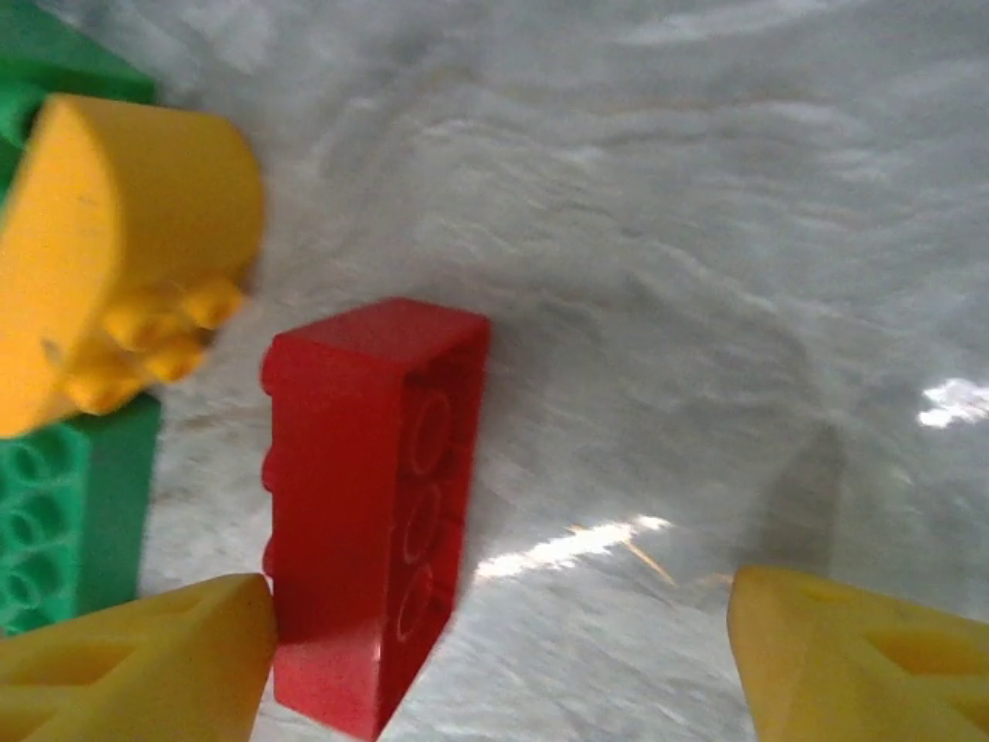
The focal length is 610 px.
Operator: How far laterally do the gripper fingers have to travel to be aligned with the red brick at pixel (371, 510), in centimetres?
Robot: Left: 1.8 cm
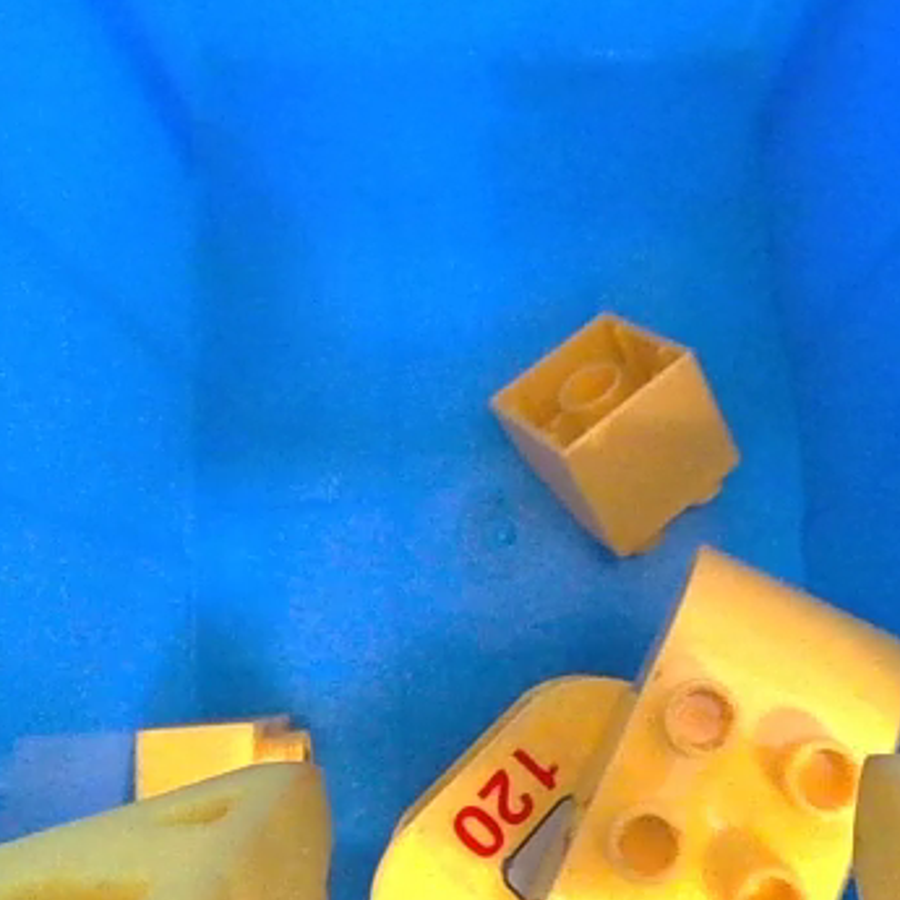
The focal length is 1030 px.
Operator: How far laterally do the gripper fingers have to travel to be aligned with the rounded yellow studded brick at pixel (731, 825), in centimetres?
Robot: Right: 1.8 cm
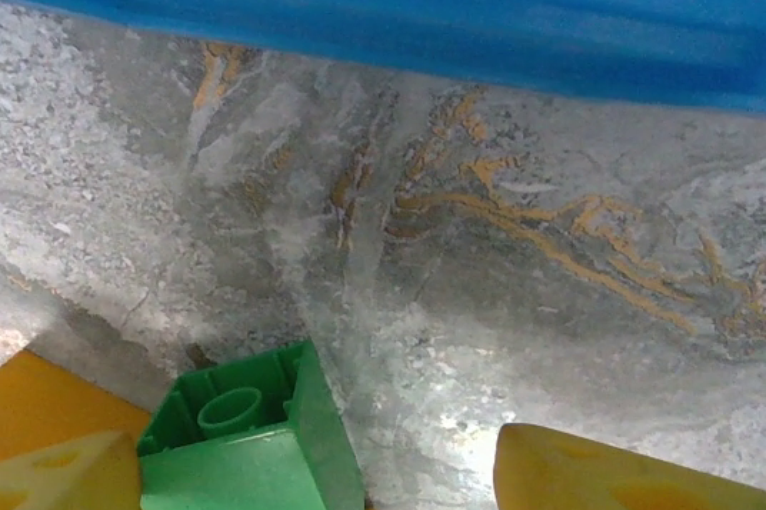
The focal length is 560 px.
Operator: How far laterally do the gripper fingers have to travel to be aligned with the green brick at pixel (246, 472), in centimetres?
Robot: Left: 1.2 cm
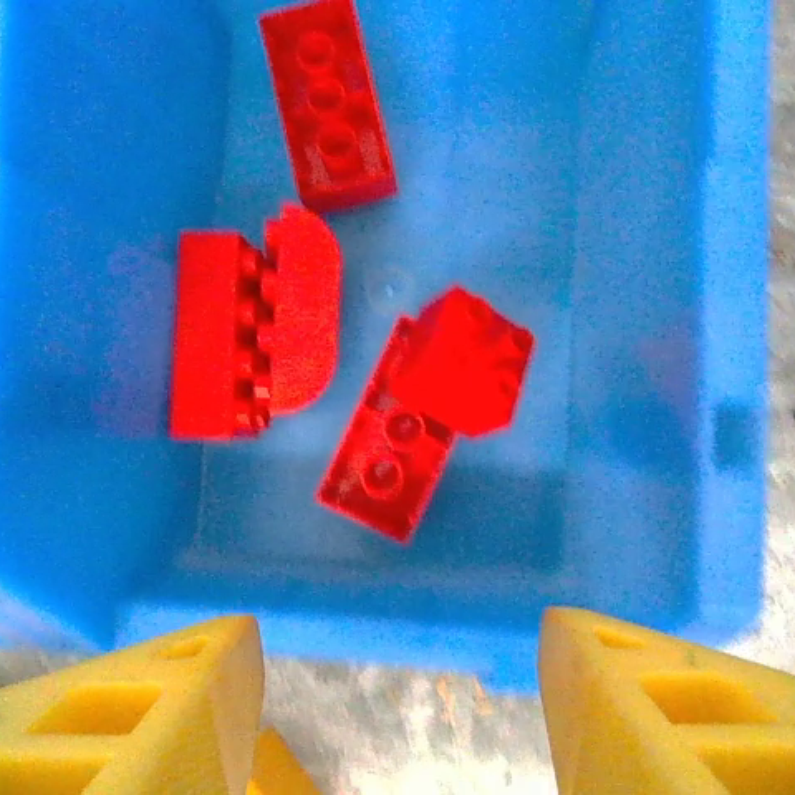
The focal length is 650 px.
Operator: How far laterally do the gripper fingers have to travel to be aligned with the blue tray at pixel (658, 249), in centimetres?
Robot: Right: 5.5 cm
